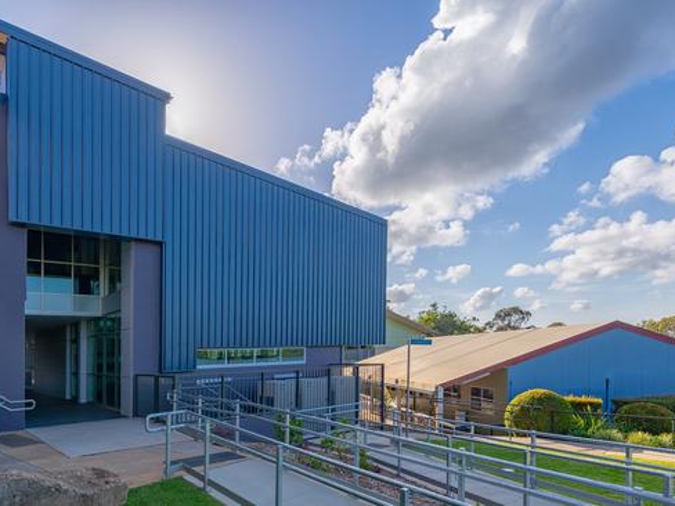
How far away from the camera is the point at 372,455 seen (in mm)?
11238

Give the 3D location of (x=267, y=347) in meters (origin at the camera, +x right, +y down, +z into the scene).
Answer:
(-2.27, 3.06, 15.83)

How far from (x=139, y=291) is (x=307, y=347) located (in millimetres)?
6667

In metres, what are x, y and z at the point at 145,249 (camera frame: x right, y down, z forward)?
(-5.17, -0.09, 13.03)

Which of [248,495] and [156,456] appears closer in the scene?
[248,495]

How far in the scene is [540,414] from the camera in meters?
17.8

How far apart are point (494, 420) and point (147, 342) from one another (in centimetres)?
1489

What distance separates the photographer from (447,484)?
308 inches

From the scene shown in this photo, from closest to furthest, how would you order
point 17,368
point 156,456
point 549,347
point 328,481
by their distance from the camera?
point 328,481, point 156,456, point 17,368, point 549,347

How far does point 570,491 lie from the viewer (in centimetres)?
715

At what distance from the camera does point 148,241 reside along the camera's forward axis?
1306 cm

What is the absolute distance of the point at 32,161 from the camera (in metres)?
10.7

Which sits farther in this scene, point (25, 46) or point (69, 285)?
point (69, 285)

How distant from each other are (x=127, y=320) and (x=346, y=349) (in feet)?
29.4

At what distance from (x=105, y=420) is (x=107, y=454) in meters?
3.50

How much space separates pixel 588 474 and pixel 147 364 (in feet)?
36.2

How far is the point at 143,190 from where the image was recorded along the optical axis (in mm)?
12825

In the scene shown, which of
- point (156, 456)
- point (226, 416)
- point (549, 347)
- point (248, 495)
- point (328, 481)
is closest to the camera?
point (328, 481)

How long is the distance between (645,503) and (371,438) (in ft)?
23.1

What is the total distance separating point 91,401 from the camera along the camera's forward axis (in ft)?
48.5

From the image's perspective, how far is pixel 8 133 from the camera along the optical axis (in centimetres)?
1043

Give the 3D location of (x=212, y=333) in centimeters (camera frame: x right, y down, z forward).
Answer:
(-365, 235, 1417)
